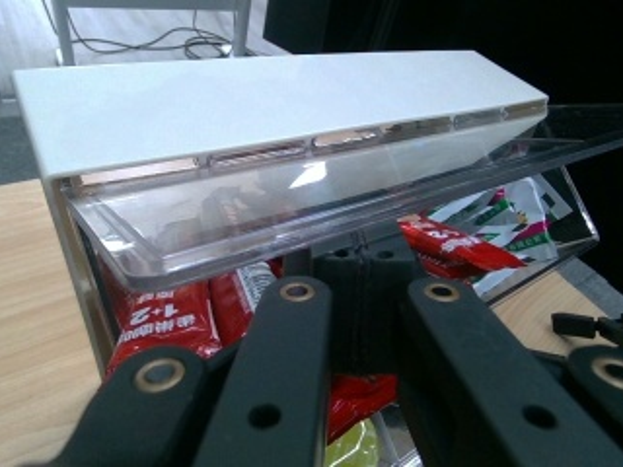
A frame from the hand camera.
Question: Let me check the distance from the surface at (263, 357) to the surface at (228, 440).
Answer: That's roughly 15 millimetres.

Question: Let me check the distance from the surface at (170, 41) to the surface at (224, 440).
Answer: That's roughly 2379 millimetres.

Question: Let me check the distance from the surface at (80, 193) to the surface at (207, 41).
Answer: That's roughly 2332 millimetres.

